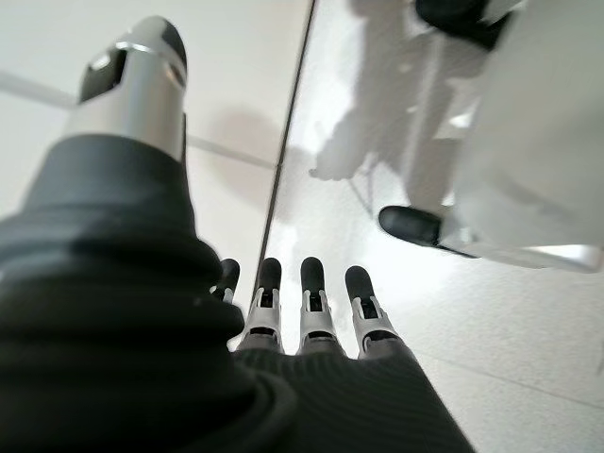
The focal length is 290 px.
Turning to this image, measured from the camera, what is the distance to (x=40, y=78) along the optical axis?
19.4cm

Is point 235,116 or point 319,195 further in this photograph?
point 319,195

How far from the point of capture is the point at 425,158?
589 millimetres

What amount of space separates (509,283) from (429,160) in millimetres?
267

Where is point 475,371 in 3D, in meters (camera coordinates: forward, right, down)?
(0.582, 0.367, 0.309)

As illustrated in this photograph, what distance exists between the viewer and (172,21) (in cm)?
27.9

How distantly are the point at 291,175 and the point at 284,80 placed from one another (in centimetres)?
19.6

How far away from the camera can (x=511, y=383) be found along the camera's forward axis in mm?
568

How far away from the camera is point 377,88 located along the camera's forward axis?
60.6cm

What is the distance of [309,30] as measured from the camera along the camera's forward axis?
637mm

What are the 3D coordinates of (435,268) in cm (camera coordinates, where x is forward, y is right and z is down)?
(59.2, 30.1, 11.6)

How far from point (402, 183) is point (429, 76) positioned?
0.680ft

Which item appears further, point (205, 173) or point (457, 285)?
point (457, 285)

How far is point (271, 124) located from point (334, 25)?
0.283 metres

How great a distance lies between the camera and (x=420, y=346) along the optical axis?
0.603 metres

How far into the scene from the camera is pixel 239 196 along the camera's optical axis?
0.474 metres

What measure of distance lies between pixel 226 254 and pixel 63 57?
332mm

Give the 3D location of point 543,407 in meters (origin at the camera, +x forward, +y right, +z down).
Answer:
(0.556, 0.476, 0.361)

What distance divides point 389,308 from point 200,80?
0.542 meters

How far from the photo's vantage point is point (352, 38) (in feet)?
2.022

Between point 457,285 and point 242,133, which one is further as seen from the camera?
point 457,285
